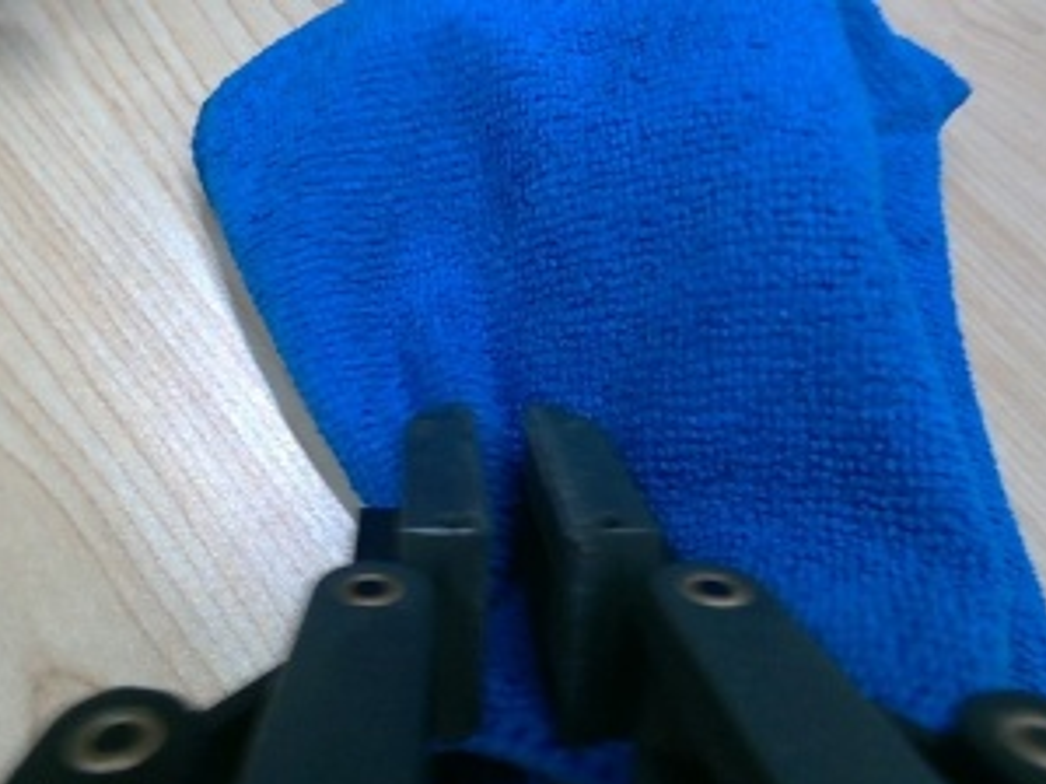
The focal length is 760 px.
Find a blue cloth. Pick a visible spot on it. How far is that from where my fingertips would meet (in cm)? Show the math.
Where the fingertips would meet: pixel (488, 463), depth ≈ 11.2 cm
Blue cloth: pixel (582, 204), depth ≈ 10.5 cm
Forward = object depth − fingertip depth = 10.5 − 11.2 = -0.7 cm
Right of the fingertips ≈ 1.2 cm
Down from the fingertips ≈ -3.6 cm
Total distance = √(forward² + right² + down²) = √((-0.7)² + 1.2² + (-3.6)²) = 3.9 cm
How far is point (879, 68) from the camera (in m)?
0.149
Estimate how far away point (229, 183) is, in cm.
12.2
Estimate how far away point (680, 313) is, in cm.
9.7
